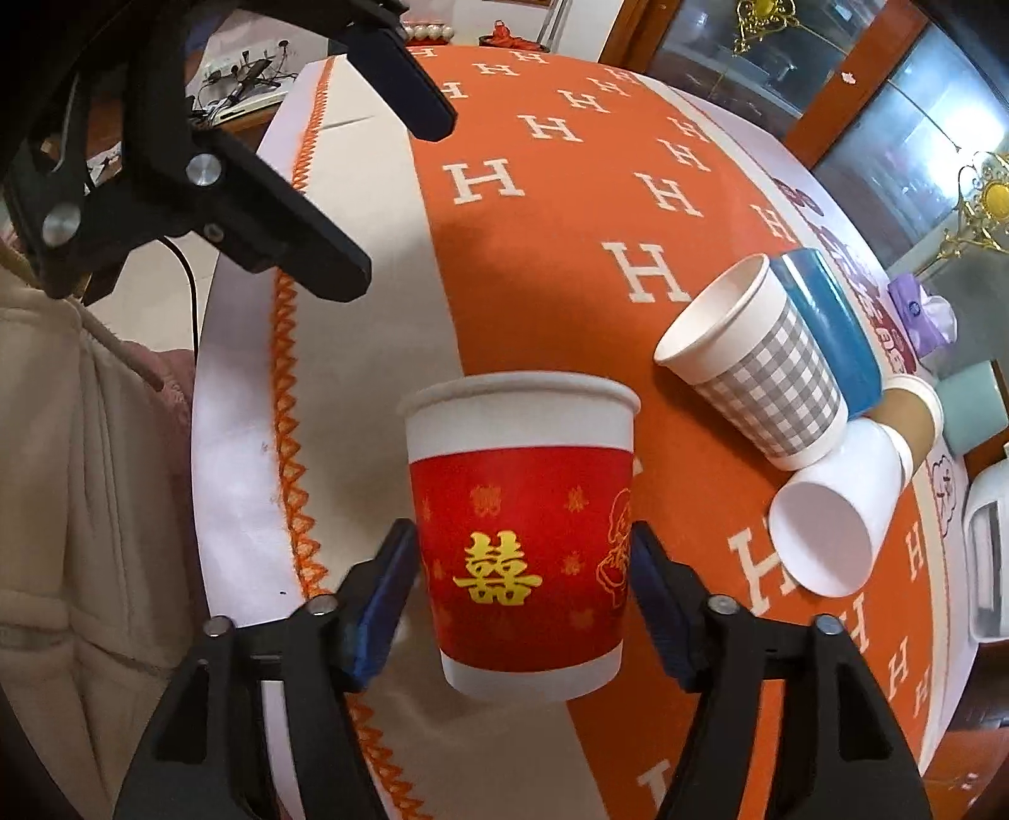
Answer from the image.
The red paper cup @ (520, 462) has a width of 5 cm.
Checking the red paper cup @ (520, 462) against the plain white cup @ (828, 522), the farther from the camera turns out to be the plain white cup.
